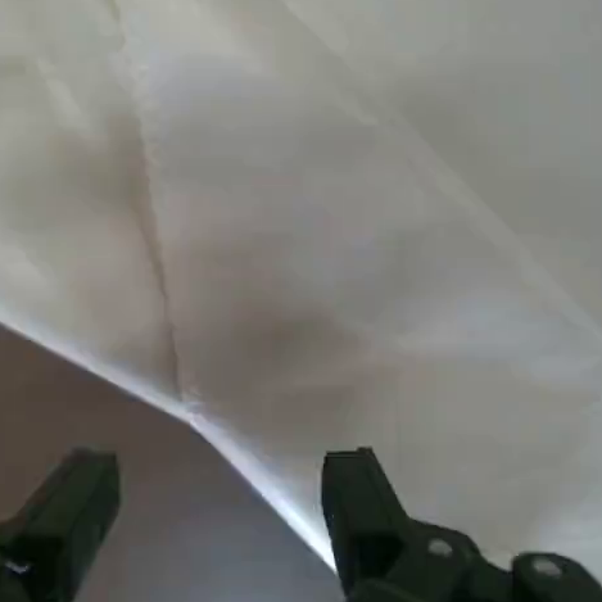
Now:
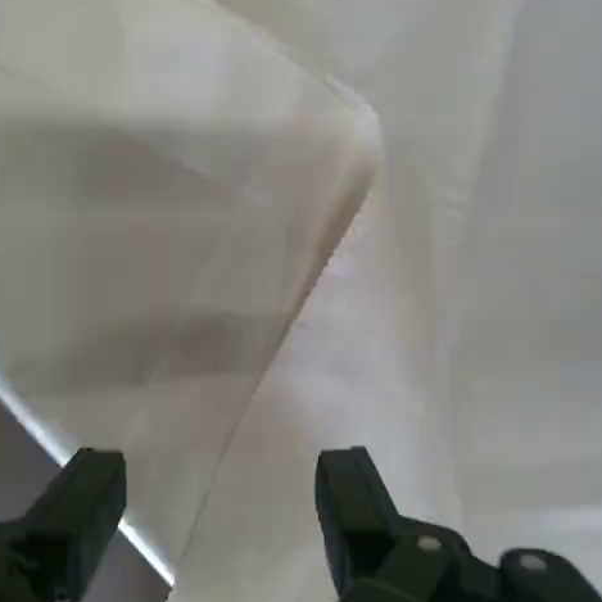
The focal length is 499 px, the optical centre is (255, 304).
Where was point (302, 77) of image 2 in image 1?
out of view
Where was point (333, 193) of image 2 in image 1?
out of view
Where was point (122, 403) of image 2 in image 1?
[272, 278]
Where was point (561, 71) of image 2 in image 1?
out of view
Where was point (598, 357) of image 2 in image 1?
out of view
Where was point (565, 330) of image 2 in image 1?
out of view
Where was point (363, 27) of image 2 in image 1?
out of view
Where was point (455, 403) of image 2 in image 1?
out of view
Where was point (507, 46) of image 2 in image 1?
out of view
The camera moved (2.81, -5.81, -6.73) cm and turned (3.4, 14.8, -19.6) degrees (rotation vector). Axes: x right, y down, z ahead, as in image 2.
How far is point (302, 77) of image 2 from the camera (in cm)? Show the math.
In image 1: out of view, so can't triangulate
Depth ~ 22.4 cm
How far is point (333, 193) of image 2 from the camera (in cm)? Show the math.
In image 1: out of view, so can't triangulate
Depth ~ 24.6 cm
